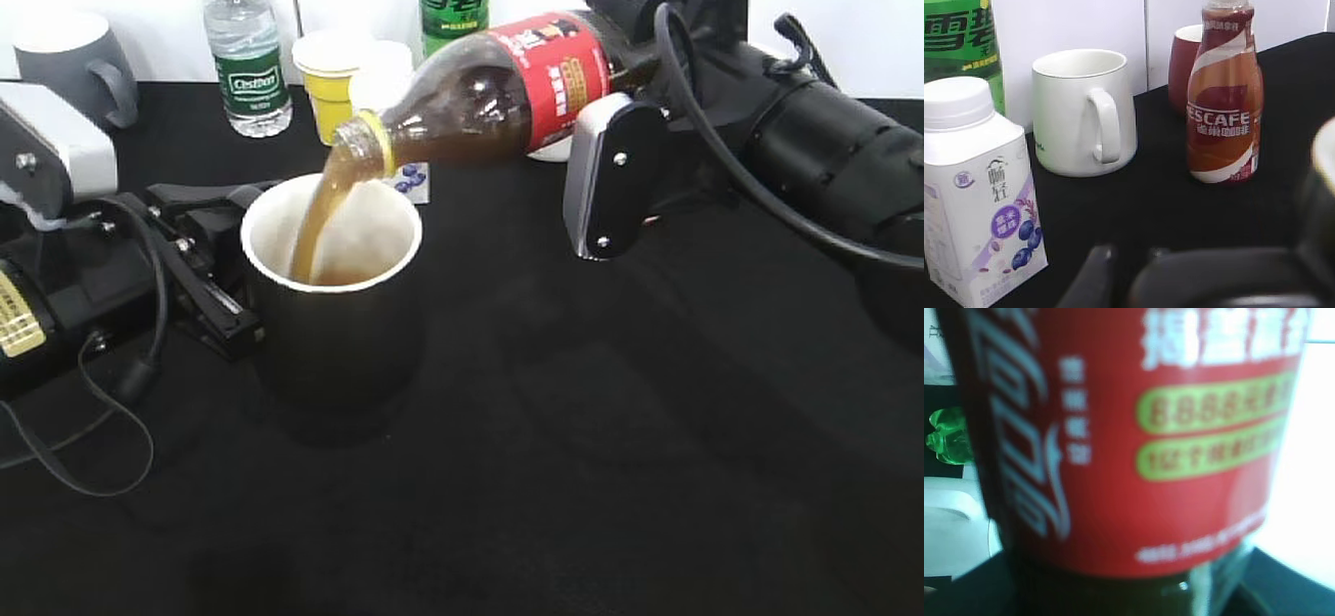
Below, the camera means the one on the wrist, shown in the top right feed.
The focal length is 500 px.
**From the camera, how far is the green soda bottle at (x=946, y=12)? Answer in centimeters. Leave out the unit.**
32.8

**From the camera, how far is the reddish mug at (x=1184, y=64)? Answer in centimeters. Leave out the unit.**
48.5

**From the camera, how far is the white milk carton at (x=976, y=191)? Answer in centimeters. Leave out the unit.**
25.1

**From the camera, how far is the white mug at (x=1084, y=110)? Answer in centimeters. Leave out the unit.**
38.4

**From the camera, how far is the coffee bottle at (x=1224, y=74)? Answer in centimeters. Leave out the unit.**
34.9

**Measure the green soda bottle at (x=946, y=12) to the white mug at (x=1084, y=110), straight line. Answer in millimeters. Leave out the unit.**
118

